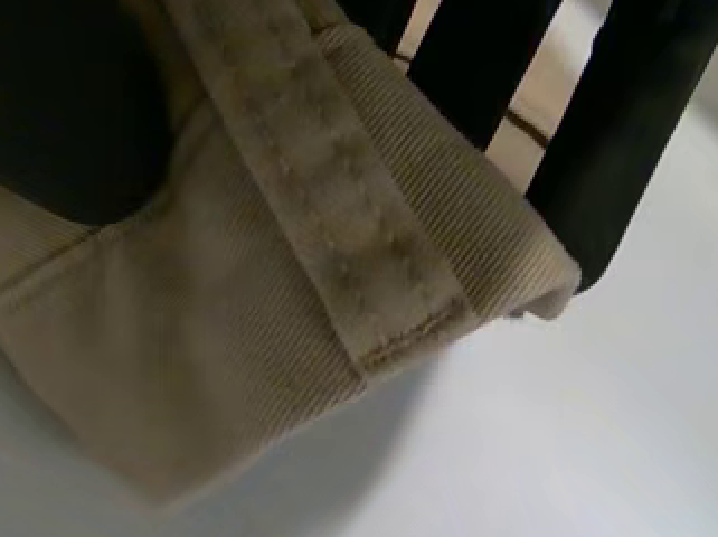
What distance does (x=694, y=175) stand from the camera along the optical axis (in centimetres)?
48.9

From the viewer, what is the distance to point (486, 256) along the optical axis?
0.102 metres

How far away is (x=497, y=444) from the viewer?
214 millimetres

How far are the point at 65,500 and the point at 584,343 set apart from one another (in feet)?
0.598

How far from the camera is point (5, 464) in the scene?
0.429ft

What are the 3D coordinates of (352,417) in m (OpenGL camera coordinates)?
(-0.002, -0.031, -0.186)

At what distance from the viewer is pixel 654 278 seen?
34.6 cm

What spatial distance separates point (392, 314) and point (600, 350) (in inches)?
7.56

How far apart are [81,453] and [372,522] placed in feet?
0.197

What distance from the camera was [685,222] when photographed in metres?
0.424

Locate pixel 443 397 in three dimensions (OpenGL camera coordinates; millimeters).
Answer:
(20, -31, -212)

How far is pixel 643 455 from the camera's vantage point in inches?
9.94

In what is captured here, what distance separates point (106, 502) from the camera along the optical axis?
138 mm

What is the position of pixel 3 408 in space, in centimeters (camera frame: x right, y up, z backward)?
(-5.7, -2.2, -13.6)

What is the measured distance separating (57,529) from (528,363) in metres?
0.150

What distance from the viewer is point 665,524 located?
0.775ft

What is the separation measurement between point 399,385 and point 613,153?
3.63 inches
